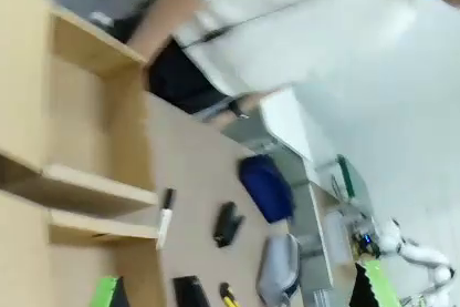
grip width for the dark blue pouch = 11 cm
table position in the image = (x=188, y=155)
